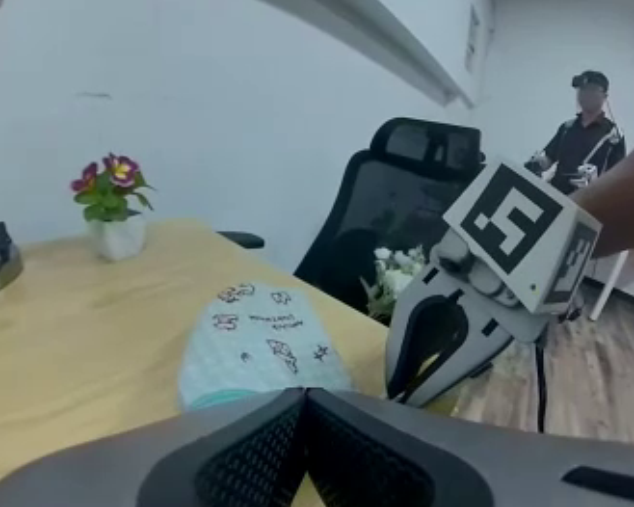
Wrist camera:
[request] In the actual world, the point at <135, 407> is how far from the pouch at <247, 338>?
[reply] Somewhere around 110 mm.
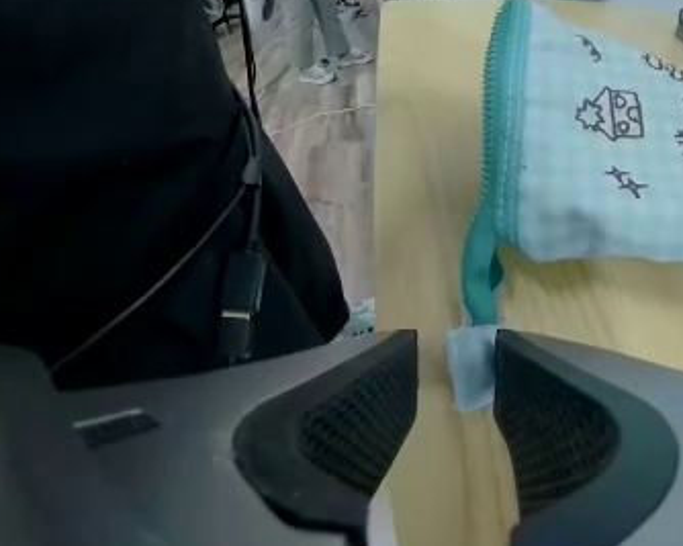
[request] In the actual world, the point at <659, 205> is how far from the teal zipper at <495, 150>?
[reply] Somewhere around 70 mm.
